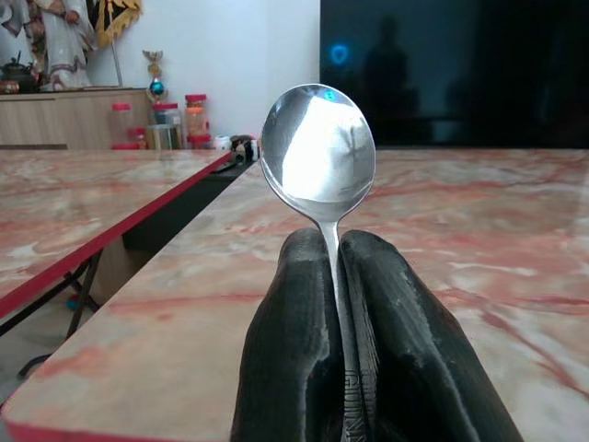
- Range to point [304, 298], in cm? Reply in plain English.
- The photo places point [304, 298] at a depth of 7 centimetres.
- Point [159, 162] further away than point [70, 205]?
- Yes
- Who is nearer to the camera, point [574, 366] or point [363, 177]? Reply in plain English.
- Between point [574, 366] and point [363, 177], the one that comes first in depth is point [363, 177].
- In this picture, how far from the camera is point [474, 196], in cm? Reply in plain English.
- Judging by eye, point [474, 196] is 59 centimetres from the camera.
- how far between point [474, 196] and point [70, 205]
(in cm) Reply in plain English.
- The distance separating point [474, 196] and point [70, 205] is roughly 66 centimetres.
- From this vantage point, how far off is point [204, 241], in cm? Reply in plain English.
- The depth of point [204, 241] is 46 centimetres.
